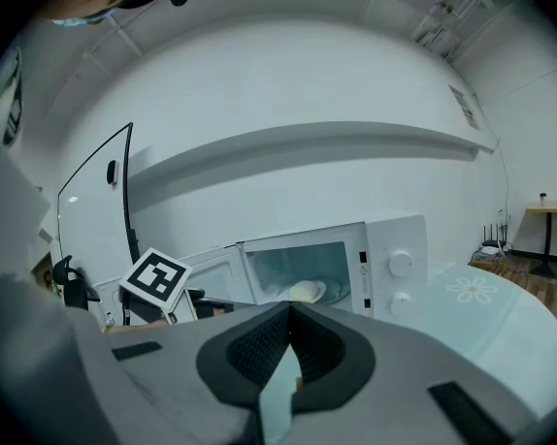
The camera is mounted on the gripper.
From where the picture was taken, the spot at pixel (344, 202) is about 79 cm away.
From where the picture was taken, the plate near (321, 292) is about 37 cm away.
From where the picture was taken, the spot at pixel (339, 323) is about 7 cm away.
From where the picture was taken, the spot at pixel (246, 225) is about 78 cm away.
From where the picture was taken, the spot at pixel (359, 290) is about 26 cm away.
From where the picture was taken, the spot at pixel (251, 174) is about 78 cm away.
